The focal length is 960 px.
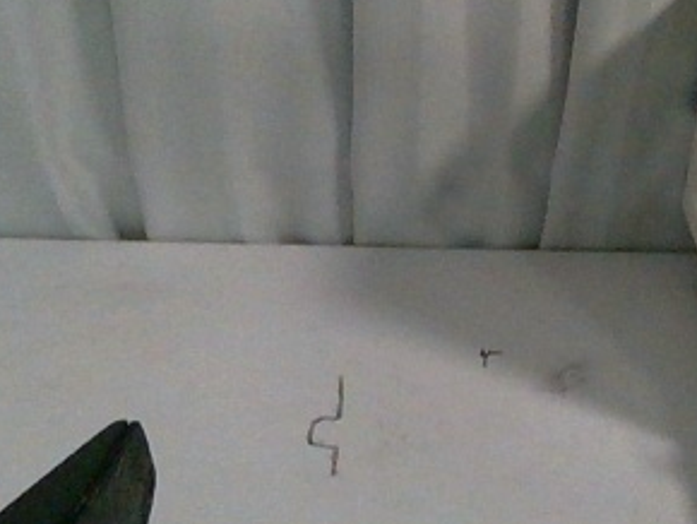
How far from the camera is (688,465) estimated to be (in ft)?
1.459

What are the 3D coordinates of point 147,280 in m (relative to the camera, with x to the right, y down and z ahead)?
(-0.120, 0.010, 0.594)

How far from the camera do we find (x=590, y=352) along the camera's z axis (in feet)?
1.706

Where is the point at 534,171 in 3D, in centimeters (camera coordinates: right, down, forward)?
(11.2, -5.4, 56.5)

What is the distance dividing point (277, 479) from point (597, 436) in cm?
15.5

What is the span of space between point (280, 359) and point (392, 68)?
0.170 meters

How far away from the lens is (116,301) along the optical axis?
1.887 feet

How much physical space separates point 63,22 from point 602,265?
13.62 inches

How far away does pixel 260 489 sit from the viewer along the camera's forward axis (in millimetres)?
448

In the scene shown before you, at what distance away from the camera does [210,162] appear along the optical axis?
579 mm

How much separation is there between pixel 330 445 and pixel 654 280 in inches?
9.28

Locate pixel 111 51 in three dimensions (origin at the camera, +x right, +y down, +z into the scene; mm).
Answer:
(-132, -119, 549)

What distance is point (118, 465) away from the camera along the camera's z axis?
94mm

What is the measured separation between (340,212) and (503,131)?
0.116 meters

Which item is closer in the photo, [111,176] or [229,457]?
[229,457]

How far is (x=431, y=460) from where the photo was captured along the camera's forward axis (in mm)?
459

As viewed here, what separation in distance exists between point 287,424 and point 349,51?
20.5cm

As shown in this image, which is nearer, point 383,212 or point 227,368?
point 227,368

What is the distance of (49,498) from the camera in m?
0.087

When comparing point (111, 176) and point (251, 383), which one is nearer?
point (251, 383)

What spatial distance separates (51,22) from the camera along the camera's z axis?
0.534 meters
